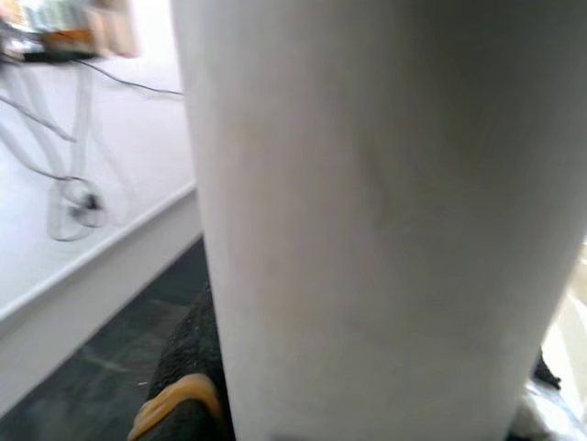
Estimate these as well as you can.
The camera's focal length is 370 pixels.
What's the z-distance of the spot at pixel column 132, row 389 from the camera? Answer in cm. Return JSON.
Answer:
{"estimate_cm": 23}
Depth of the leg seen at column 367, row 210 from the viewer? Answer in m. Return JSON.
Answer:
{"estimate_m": 0.05}
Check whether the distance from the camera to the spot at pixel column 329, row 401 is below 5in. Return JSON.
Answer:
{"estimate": true}
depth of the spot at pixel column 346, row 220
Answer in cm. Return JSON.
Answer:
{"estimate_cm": 5}
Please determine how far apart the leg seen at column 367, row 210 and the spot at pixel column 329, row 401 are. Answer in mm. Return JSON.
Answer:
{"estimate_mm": 33}
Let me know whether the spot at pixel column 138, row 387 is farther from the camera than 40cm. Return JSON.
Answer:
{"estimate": false}
